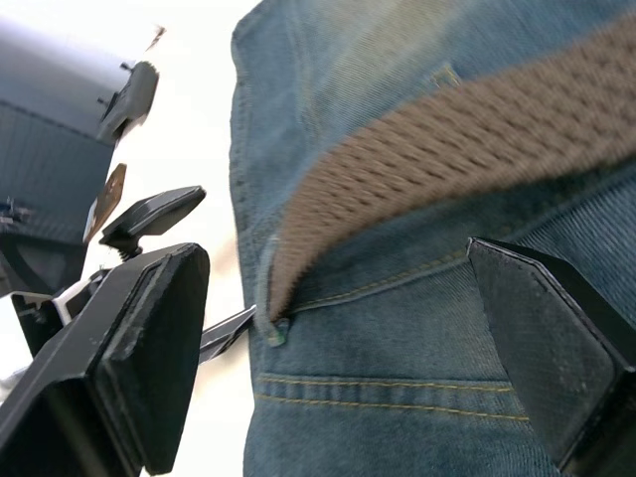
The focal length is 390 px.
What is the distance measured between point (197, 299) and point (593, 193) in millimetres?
100

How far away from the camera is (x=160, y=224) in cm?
24.9

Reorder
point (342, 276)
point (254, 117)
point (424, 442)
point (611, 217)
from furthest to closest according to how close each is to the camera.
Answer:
point (254, 117)
point (342, 276)
point (424, 442)
point (611, 217)

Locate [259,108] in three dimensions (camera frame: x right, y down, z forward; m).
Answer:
(-0.043, -0.097, 0.304)

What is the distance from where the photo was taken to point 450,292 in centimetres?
12.9

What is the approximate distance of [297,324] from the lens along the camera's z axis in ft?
0.615

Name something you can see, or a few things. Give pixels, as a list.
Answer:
- strap (478, 149)

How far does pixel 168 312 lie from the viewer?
0.069 metres

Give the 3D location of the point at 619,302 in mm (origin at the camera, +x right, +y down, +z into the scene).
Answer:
(74, 17, 93)

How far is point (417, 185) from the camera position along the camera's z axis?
0.113 metres

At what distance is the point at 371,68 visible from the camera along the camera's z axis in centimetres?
20.3

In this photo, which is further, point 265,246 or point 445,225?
point 265,246

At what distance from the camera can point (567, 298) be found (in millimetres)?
65

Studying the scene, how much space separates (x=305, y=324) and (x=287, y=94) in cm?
16.8

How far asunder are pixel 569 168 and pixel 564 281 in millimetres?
42

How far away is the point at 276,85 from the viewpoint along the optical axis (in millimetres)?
292

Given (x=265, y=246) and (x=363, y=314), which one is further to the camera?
(x=265, y=246)

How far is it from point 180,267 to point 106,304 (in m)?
0.016
